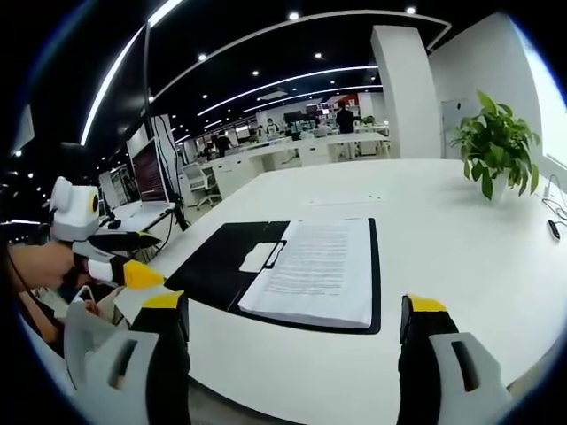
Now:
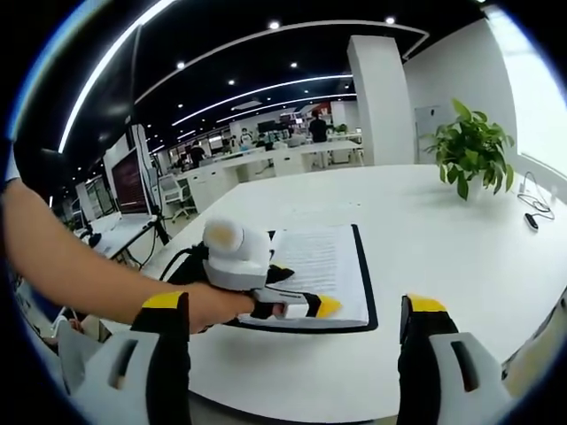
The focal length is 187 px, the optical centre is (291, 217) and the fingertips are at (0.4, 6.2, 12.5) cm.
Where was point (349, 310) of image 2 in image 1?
[352, 310]
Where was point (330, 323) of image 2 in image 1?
[330, 322]
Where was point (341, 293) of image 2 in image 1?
[347, 290]
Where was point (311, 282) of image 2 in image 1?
[318, 275]
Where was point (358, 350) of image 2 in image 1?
[359, 350]
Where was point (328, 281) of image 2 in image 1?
[336, 276]
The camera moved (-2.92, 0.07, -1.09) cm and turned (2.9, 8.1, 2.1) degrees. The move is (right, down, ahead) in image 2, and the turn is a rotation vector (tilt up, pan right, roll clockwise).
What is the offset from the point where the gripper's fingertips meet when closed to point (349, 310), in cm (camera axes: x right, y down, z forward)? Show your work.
Same point in image 1: (352, 310)
Lens distortion: noticeable, but triangulation still works here
Without the rotation = (352, 310) rotated by (-2.9, -8.1, -2.1) degrees = (328, 317)
Shift in x = 328 - 349 = -21 px
Pixels from centre = 328 - 291 = 37 px
Depth = (focal length × move right - pixels from centre × move ahead) / shift = (187 × (-2.92) - 37 × (-1.09)) / (-21) = (-546.04 - (-40.33)) / (-21) = -505.71 / (-21) = 24.1 cm
Right of the camera ≈ 8.6 cm
Down from the camera ≈ 13.7 cm
From the fingertips = (right, down, depth) - fingertips = (8.6, 13.7, 24.1) - (0.4, 6.2, 12.5) = (8.2, 7.5, 11.6) cm
Between the fingers? no
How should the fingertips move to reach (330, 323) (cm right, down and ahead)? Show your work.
Same point in image 1: (330, 322)
Lens distortion: noticeable, but triangulation still works here
Without the rotation = (330, 322) rotated by (-2.9, -8.1, -2.1) degrees = (308, 331)
Shift in x = 308 - 330 = -22 px
Pixels from centre = 308 - 291 = 17 px
Depth = (focal length × move right - pixels from centre × move ahead) / shift = (187 × (-2.92) - 17 × (-1.09)) / (-22) = (-546.04 - (-18.53)) / (-22) = -527.51 / (-22) = 24.0 cm
Right of the camera ≈ 5.7 cm
Down from the camera ≈ 15.6 cm
From the fingertips = (right, down, depth) - fingertips = (5.7, 15.6, 24.0) - (0.4, 6.2, 12.5) = (5.3, 9.4, 11.5) cm
Between the fingers? no
